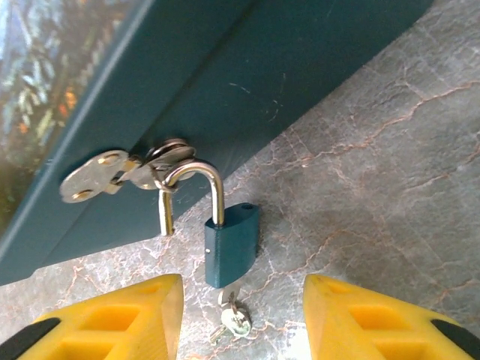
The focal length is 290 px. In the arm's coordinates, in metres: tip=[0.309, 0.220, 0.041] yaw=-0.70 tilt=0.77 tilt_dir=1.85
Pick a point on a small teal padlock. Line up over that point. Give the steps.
Small teal padlock: pixel (231, 244)
Spot straight below the gripper: (285, 265)
Gap right in the image ≈ -0.012 m
Gap up in the image ≈ 0.011 m
Image right, in the arm's axes = (cos(yaw), sin(yaw)) = (cos(-0.70), sin(-0.70)) = (0.765, -0.644)
Image up, in the arm's axes = (-sin(yaw), cos(yaw)) = (0.644, 0.765)
Move = gap right × image right + gap up × image up = -0.012 × (0.765, -0.644) + 0.011 × (0.644, 0.765) = (-0.002, 0.016) m
New position = tip + move = (0.309, 0.220) + (-0.002, 0.016) = (0.307, 0.236) m
Distance to move = √((-0.002)² + 0.016²) = 0.016 m
Already lined up (within 0.02 m)? 0.016 < 0.02, so yes
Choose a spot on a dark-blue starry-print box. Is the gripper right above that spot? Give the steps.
Dark-blue starry-print box: pixel (225, 90)
Spot straight below the gripper: (285, 265)
Gap right in the image ≈ 0.009 m (measured in the arm's xy plane; from this camera angle, the point appears left of the landing spot)
Gap up in the image ≈ 0.057 m
Image right, in the arm's axes = (cos(yaw), sin(yaw)) = (cos(-0.70), sin(-0.70)) = (0.765, -0.644)
Image up, in the arm's axes = (-sin(yaw), cos(yaw)) = (0.644, 0.765)
Move = gap right × image right + gap up × image up = 0.009 × (0.765, -0.644) + 0.057 × (0.644, 0.765) = (0.044, 0.038) m
New position = tip + move = (0.309, 0.220) + (0.044, 0.038) = (0.353, 0.258) m
Distance to move = √(0.044² + 0.038²) = 0.058 m
Lined up (within 0.02 m)? 0.058 ≥ 0.02, so no
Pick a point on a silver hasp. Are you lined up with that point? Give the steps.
Silver hasp: pixel (112, 174)
Spot straight below the gripper: (285, 265)
Gap right in the image ≈ -0.013 m
Gap up in the image ≈ 0.037 m
Image right, in the arm's axes = (cos(yaw), sin(yaw)) = (cos(-0.70), sin(-0.70)) = (0.765, -0.644)
Image up, in the arm's axes = (-sin(yaw), cos(yaw)) = (0.644, 0.765)
Move = gap right × image right + gap up × image up = -0.013 × (0.765, -0.644) + 0.037 × (0.644, 0.765) = (0.014, 0.037) m
New position = tip + move = (0.309, 0.220) + (0.014, 0.037) = (0.323, 0.257) m
Distance to move = √(0.014² + 0.037²) = 0.040 m
Lined up (within 0.02 m)? 0.040 ≥ 0.02, so no
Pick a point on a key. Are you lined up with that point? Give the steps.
Key: pixel (234, 319)
Spot straight below the gripper: (285, 265)
Gap right in the image ≈ -0.026 m
Gap up in the image ≈ -0.030 m
Image right, in the arm's axes = (cos(yaw), sin(yaw)) = (cos(-0.70), sin(-0.70)) = (0.765, -0.644)
Image up, in the arm's axes = (-sin(yaw), cos(yaw)) = (0.644, 0.765)
Move = gap right × image right + gap up × image up = -0.026 × (0.765, -0.644) + (-0.030) × (0.644, 0.765) = (-0.039, -0.006) m
New position = tip + move = (0.309, 0.220) + (-0.039, -0.006) = (0.270, 0.214) m
Distance to move = √((-0.039)² + (-0.006)²) = 0.039 m
Lined up (within 0.02 m)? 0.039 ≥ 0.02, so no
